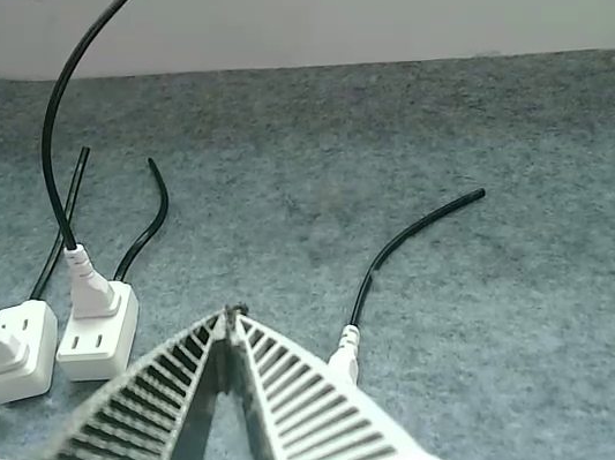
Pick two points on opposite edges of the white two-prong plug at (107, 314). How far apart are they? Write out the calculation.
Actual span ~ 3.2 cm
Endpoints: (71, 312), (136, 317)
Span in pixels = sqrt((136 - 71)**2 + (317 - 312)**2) = 65 px
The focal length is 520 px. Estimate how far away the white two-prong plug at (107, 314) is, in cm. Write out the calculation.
Depth = focal length * actual span / span in pixels = 520 * 3.2 / 65 = 25.6 cm
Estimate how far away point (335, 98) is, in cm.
39.9
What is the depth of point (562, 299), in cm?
24.2
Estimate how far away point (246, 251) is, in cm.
30.0
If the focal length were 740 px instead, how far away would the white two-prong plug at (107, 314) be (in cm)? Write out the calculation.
Depth = focal length * actual span / span in pixels = 740 * 3.2 / 65 = 36.4 cm
